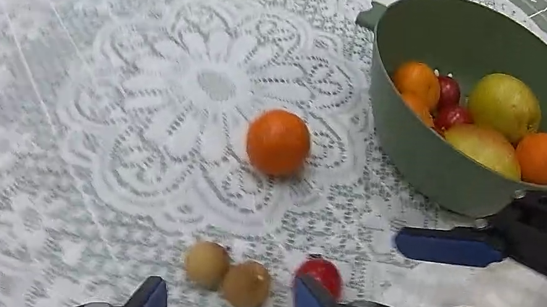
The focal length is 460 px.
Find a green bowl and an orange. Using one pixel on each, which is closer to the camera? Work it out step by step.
Green bowl: at (463, 38), depth ≈ 35.8 cm
Orange: at (277, 141), depth ≈ 29.4 cm
Compare the depths: 29.4 < 35.8
Answer: orange
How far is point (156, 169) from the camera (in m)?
0.318
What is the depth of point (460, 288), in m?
0.278
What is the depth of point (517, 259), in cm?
17.8
